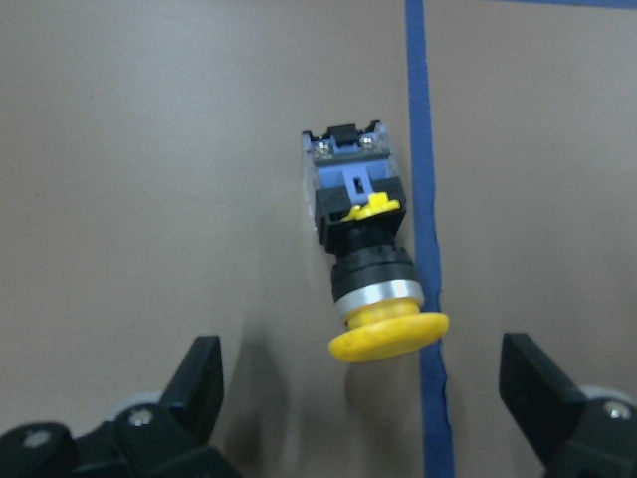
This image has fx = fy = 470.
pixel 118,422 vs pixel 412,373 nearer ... pixel 118,422
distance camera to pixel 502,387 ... 5.7 inches
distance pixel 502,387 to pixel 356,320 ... 1.9 inches
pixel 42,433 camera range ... 3.7 inches
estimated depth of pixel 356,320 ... 5.8 inches
